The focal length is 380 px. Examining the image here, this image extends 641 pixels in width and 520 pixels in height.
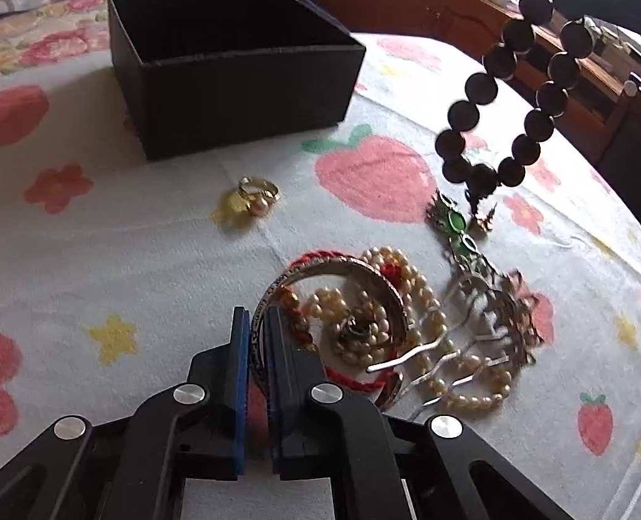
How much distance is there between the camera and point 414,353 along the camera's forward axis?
0.151m

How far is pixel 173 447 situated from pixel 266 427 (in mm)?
64

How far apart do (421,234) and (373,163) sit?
5.5 cm

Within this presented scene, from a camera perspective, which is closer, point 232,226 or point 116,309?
point 116,309

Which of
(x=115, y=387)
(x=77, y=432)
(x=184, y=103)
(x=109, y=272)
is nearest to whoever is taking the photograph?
(x=77, y=432)

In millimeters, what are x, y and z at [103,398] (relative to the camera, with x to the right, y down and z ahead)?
(-72, 50, 111)

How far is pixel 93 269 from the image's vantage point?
0.451ft

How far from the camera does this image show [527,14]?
10.0 cm

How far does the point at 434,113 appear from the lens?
0.283m

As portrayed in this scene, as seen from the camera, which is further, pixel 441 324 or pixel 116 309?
pixel 441 324

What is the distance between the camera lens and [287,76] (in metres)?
0.181

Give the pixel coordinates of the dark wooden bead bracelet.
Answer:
(509, 92)

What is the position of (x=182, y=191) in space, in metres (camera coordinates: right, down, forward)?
(-0.066, -0.033, 0.173)

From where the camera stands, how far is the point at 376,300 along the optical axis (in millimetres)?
160

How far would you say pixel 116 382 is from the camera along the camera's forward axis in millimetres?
116

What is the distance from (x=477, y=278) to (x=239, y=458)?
0.146 m

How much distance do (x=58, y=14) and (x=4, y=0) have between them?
83.2 centimetres

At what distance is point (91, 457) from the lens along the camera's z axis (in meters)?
0.059
